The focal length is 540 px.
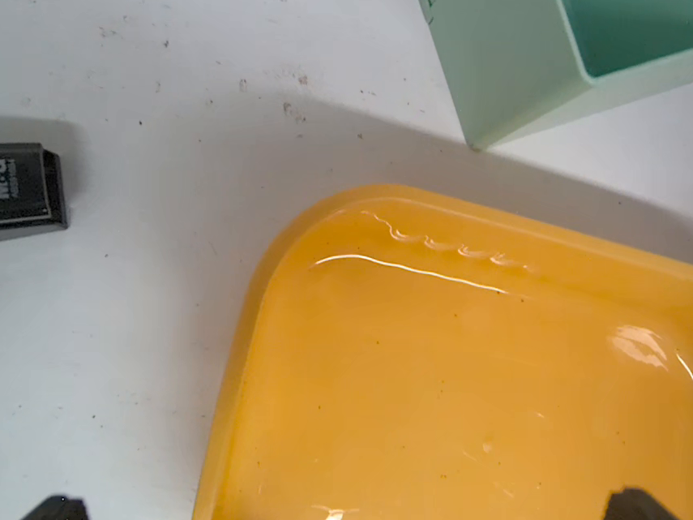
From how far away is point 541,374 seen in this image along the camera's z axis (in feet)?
0.84

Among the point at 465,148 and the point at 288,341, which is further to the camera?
the point at 465,148

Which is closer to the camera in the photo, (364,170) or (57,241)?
(57,241)

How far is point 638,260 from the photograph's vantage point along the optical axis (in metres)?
0.20

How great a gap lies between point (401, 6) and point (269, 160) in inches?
3.86

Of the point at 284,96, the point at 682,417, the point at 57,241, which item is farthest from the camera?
the point at 682,417

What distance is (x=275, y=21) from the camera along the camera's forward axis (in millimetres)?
244

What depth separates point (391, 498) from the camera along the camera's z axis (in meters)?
0.24

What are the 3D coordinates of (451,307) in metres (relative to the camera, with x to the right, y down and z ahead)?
(0.047, 0.019, 0.250)

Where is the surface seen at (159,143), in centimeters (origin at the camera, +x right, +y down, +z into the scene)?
(-8.0, -4.7, 23.0)

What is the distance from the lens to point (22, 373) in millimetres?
215

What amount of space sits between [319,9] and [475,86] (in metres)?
0.08

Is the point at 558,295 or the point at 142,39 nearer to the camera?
the point at 142,39

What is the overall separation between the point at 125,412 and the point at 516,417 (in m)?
0.17

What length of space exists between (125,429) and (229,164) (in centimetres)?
10.8

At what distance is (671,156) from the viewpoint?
285 mm

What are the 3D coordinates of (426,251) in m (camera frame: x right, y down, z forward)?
(0.035, -0.004, 0.237)

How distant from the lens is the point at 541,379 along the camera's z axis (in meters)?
0.26

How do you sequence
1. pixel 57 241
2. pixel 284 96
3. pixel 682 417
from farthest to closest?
pixel 682 417 > pixel 284 96 > pixel 57 241

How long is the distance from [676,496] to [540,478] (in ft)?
0.24

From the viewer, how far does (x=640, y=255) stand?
20.3 cm

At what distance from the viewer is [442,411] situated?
247 mm

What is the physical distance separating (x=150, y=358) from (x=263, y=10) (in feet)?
0.50
